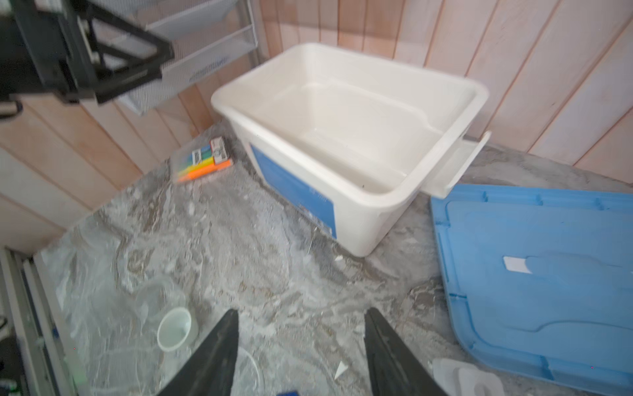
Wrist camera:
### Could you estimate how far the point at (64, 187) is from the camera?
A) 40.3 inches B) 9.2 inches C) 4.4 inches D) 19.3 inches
D

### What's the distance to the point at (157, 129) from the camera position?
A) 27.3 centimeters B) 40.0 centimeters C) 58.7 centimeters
C

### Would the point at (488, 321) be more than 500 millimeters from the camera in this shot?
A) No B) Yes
A

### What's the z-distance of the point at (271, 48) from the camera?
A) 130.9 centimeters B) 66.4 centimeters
B

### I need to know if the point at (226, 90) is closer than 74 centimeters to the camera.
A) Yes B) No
A

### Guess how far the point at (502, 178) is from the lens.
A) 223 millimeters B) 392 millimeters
B

